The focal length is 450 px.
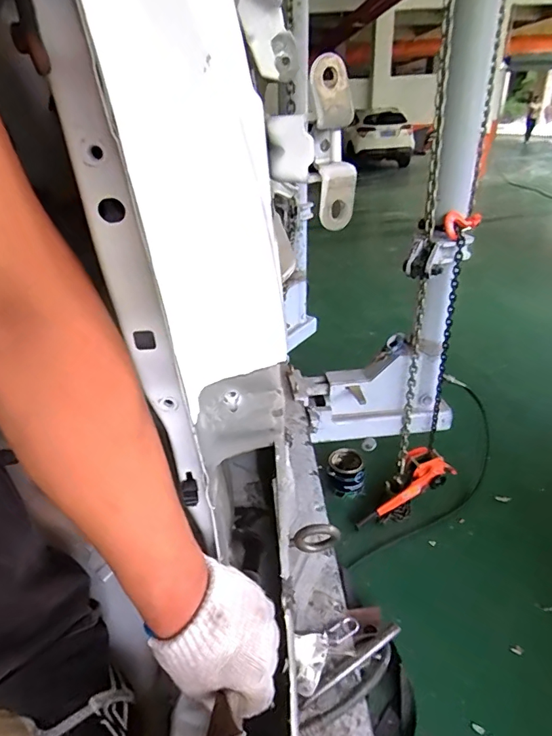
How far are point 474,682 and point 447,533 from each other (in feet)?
1.775

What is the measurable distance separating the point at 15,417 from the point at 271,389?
20.4cm

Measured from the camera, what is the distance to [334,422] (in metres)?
1.783

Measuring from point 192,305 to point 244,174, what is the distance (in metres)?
0.107

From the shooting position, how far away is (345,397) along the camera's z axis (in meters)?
1.772

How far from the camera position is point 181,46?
260 millimetres

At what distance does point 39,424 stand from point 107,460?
4.8cm

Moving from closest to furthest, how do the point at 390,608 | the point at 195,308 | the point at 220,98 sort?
1. the point at 220,98
2. the point at 195,308
3. the point at 390,608

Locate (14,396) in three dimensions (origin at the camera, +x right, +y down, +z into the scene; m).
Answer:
(-0.160, 0.017, 0.275)

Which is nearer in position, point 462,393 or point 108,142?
point 108,142

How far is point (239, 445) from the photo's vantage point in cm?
43.9

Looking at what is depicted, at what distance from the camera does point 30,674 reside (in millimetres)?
456

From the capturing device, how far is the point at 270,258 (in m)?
0.346

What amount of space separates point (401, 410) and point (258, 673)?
1.548 metres

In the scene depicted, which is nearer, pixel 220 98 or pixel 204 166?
pixel 220 98

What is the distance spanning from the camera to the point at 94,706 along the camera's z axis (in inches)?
19.01

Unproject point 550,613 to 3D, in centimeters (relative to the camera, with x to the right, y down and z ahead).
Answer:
(89.1, 79.8, 145.9)

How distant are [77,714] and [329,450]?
1.630m

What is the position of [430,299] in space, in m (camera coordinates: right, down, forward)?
(0.538, -0.239, 1.566)

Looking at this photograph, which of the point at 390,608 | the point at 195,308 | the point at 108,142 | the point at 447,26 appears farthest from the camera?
the point at 390,608

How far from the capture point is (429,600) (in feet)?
5.006

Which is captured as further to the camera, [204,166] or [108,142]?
[204,166]

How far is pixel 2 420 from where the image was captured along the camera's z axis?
0.935 ft
